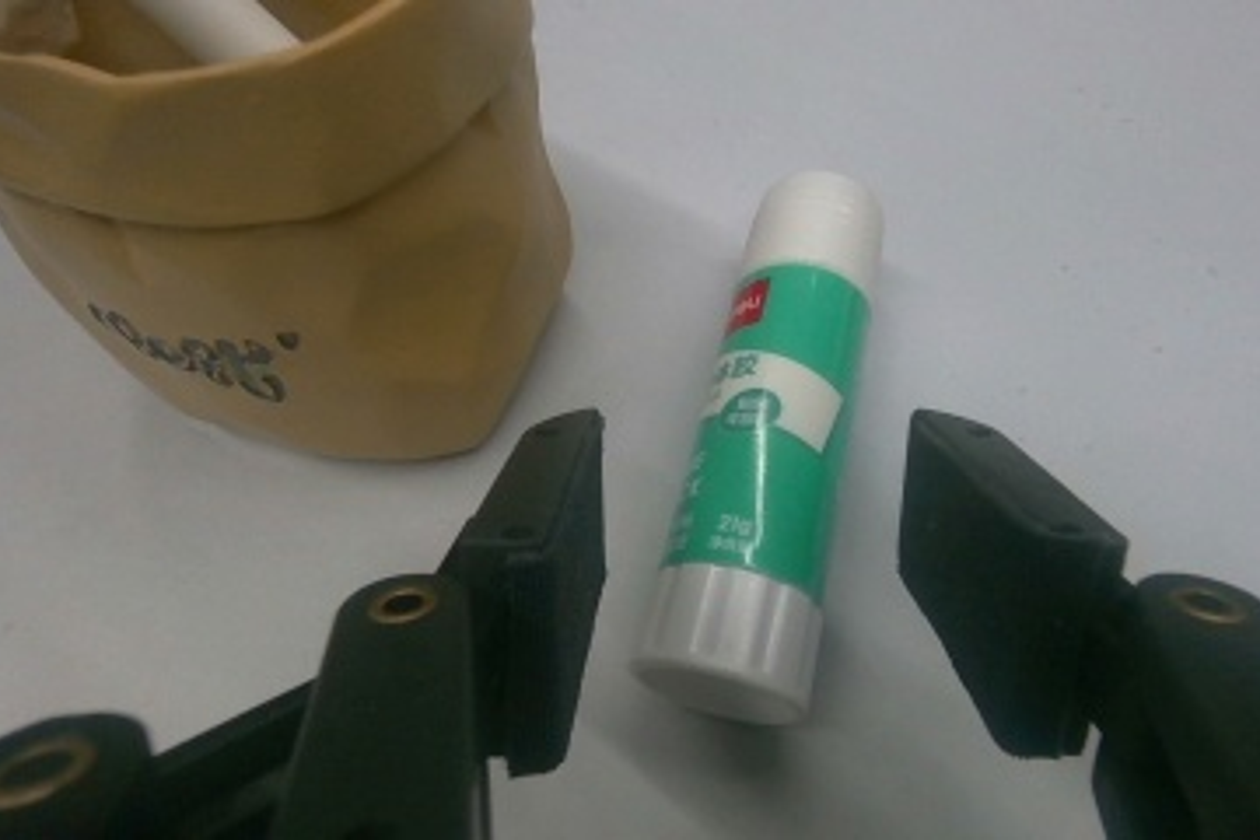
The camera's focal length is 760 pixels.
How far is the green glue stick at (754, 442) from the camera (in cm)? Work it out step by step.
Actual size ≈ 2.2 cm
Endpoints: (698, 434), (840, 456)
Size in the image = sqrt((840 - 698)^2 + (456 - 434)^2) = 144 px
Distance from the camera = focal length * actual size / size in the image = 760 * 2.2 / 144 = 11.6 cm
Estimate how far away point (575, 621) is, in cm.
7.9
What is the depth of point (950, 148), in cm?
18.4
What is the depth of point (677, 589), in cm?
10.2
